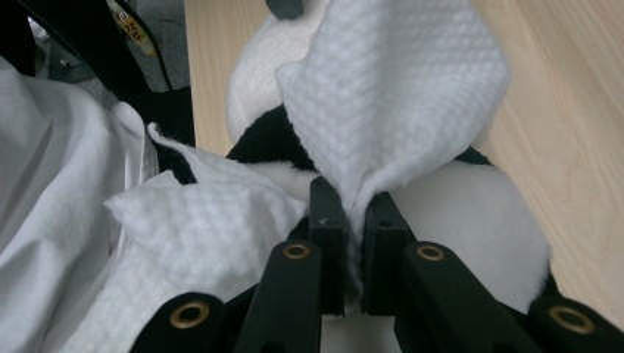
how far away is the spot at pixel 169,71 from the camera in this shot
Around 45.1 inches.

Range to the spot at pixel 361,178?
Depth: 3.4 inches.

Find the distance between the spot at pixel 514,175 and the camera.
The spot at pixel 514,175 sits about 8.1 inches away.

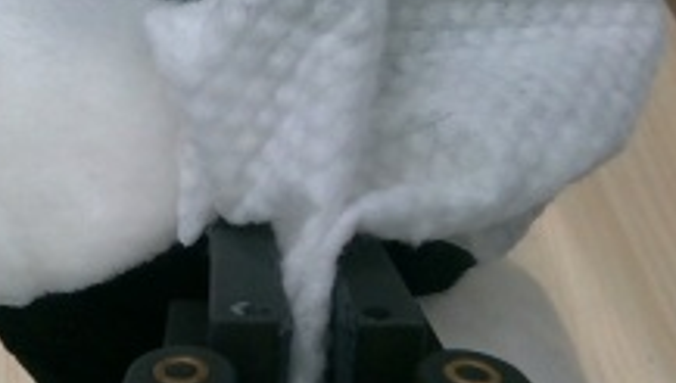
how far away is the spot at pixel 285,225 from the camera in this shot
Around 3.8 inches.

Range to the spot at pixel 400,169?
Depth: 3.8 inches.

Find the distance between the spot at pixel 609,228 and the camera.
The spot at pixel 609,228 sits about 10.8 inches away.

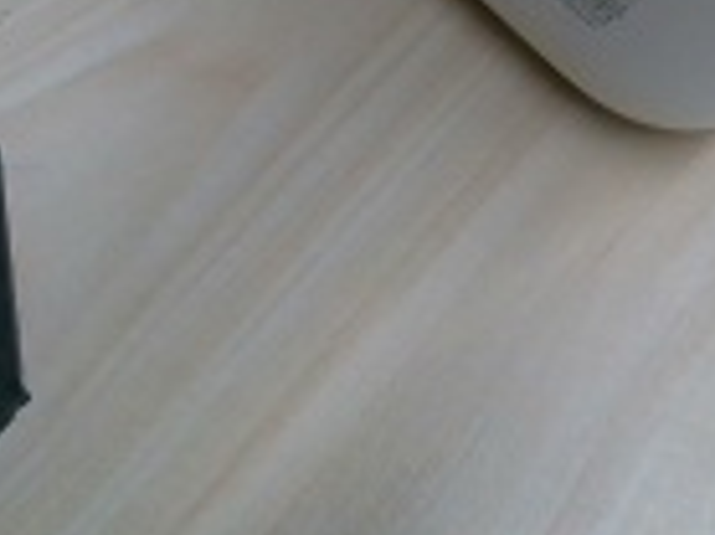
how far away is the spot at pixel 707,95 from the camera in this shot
Around 8.5 inches.

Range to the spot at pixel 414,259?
Depth: 8.2 inches.

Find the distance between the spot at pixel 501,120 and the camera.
The spot at pixel 501,120 sits about 9.0 inches away.

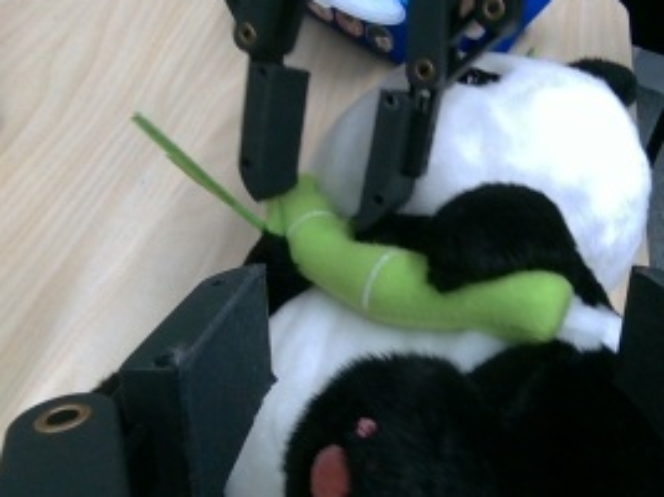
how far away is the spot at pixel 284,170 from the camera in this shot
Around 6.9 inches.

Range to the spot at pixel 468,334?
Depth: 5.1 inches.

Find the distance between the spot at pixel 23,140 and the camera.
The spot at pixel 23,140 sits about 12.1 inches away.

